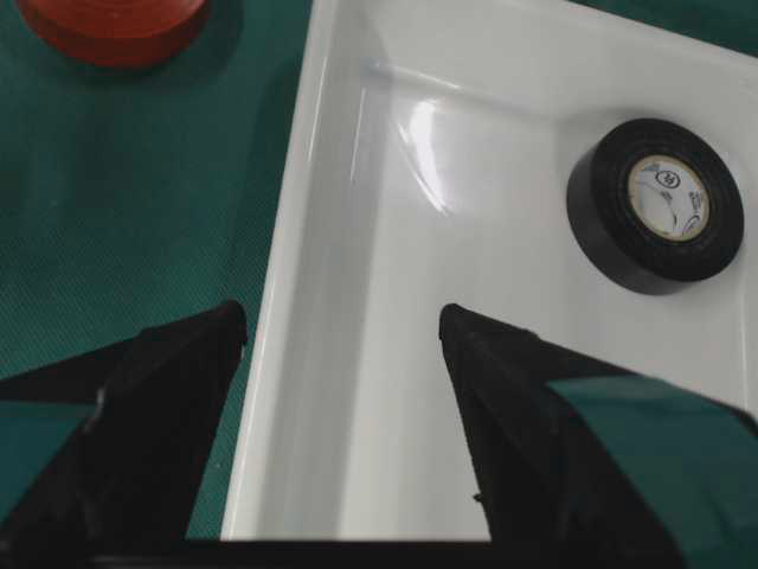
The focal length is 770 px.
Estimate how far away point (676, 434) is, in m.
0.082
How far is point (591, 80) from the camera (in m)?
0.315
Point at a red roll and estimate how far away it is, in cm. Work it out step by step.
Pixel: (113, 23)
Edges: (37, 33), (197, 33)
Size in the image = 197 - 37 = 160 px
True size ≈ 5.7 cm
Distance = focal length * true size / size in the image = 770 * 5.7 / 160 = 27.4 cm
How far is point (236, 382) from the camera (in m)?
0.263
